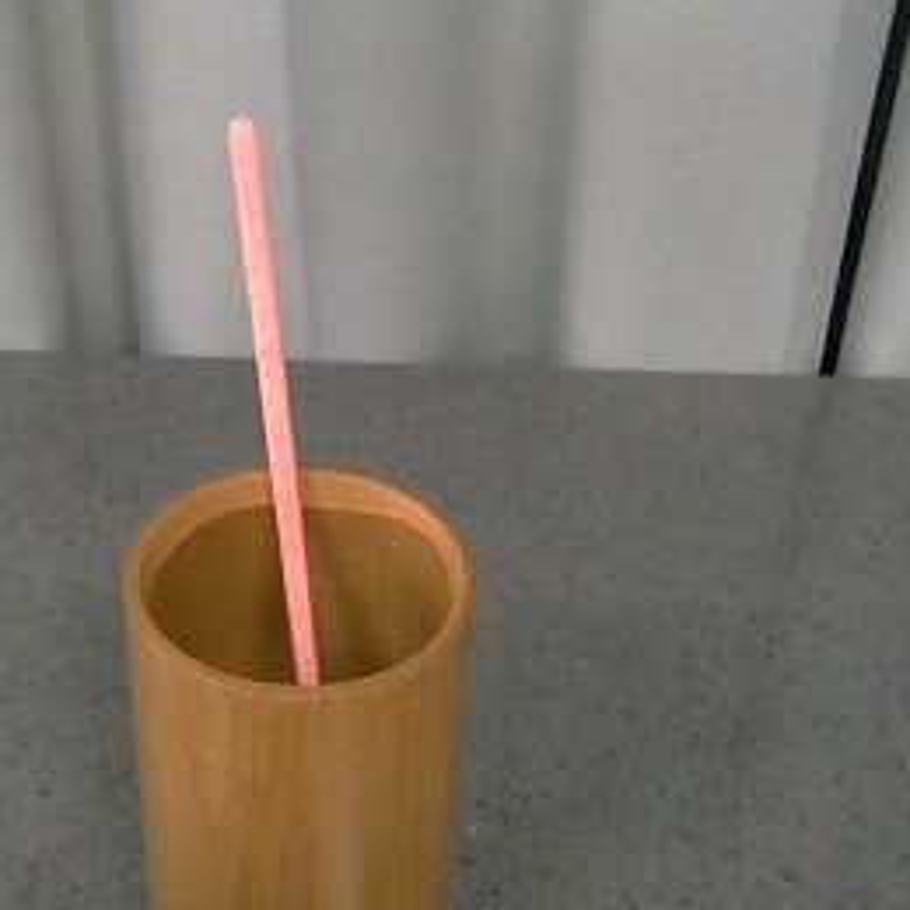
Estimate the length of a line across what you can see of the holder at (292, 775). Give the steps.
Actual size ≈ 7.3 cm
Edge pixels: (141, 763), (456, 763)
Size in the image = 456 - 141 = 315 px
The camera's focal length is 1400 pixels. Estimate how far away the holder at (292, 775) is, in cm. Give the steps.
Distance = focal length × actual size / size in the image = 1400 × 7.3 / 315 = 32.4 cm
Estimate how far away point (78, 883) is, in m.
0.402
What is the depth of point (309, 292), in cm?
63.8
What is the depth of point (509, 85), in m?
0.611
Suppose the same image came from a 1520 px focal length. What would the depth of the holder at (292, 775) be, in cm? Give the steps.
Distance = focal length × actual size / size in the image = 1520 × 7.3 / 315 = 35.2 cm
